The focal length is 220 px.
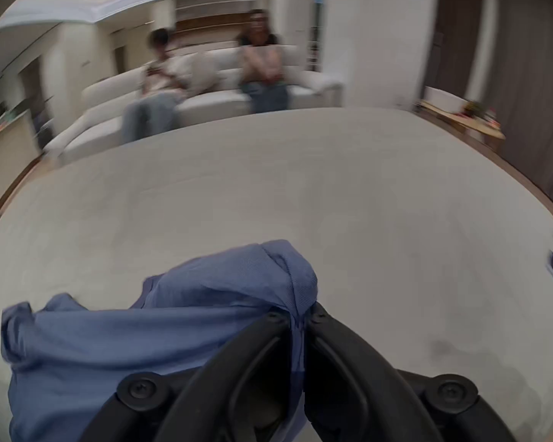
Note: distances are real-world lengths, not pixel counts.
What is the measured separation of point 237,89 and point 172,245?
1792 millimetres

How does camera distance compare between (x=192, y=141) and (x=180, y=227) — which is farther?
(x=192, y=141)

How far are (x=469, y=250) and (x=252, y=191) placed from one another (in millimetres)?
403

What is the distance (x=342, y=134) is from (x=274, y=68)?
1.210 meters

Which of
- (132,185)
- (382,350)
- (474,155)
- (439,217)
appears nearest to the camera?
(382,350)

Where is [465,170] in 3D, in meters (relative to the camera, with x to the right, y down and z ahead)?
(0.528, -0.138, 0.439)

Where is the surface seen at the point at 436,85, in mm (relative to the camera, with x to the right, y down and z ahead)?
(2351, -2029, 2201)

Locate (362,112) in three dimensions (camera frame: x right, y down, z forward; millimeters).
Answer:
(350, -453, 778)

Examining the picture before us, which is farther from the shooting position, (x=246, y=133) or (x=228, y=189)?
(x=246, y=133)

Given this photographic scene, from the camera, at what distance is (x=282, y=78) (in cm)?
144.2

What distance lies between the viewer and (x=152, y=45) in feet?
3.986

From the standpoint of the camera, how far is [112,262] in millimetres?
289

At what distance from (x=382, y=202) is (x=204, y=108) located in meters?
1.514

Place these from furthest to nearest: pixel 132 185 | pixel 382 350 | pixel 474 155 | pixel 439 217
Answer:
pixel 474 155 > pixel 132 185 > pixel 439 217 > pixel 382 350

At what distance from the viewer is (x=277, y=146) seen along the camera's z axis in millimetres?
537

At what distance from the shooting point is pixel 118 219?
360 mm

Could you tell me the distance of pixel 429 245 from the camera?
11.11 inches

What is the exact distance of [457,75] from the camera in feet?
5.812

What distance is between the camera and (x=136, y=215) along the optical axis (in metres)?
0.366

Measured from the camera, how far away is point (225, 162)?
48.3 cm

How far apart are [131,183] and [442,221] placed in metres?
0.674

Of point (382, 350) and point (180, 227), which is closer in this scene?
point (382, 350)

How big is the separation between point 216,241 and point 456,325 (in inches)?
13.88
